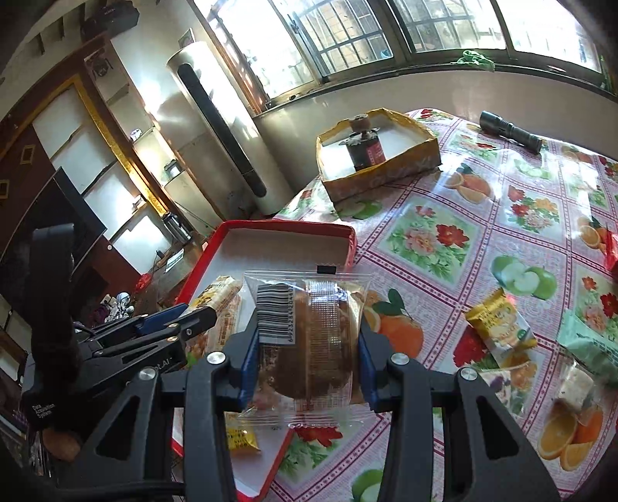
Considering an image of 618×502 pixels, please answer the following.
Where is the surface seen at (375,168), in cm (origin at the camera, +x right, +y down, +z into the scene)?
(9.3, -11.6, 29.7)

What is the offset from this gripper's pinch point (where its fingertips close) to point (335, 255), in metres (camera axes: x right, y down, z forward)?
(0.030, -0.036, 0.128)

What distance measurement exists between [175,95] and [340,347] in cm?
218.9

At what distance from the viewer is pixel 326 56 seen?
4.079 feet

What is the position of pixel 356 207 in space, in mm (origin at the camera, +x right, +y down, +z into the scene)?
(68, -64, 317)

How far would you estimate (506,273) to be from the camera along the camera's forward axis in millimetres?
186

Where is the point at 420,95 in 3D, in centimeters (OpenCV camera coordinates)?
(57.4, -80.9, 90.4)

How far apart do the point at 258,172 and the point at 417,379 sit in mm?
1982

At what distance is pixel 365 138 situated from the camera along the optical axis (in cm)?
33.8

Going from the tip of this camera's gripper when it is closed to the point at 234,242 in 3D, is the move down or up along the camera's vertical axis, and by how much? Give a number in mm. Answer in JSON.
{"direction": "up", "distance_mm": 54}

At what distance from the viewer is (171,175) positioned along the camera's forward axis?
5.480 ft

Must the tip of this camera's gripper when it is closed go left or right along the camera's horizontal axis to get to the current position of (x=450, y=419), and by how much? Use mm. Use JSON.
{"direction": "right", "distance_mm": 47}

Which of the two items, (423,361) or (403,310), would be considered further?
(403,310)

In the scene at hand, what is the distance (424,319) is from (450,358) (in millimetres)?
47

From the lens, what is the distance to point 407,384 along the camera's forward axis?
62 mm

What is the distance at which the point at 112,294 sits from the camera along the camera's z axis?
1547mm

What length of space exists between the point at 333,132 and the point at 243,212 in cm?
188.0

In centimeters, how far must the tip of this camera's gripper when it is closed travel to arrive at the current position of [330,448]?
13.5

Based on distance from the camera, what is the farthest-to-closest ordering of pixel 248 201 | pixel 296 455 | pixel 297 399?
pixel 248 201, pixel 296 455, pixel 297 399

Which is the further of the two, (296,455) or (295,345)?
(296,455)

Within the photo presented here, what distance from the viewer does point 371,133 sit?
34.6 cm

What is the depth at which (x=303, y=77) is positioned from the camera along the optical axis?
1484 millimetres

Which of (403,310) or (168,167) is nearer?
(403,310)

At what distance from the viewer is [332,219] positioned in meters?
0.322

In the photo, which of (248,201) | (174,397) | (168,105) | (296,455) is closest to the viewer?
(174,397)

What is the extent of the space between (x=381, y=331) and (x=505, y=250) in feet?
0.576

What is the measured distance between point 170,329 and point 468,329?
9.71 inches
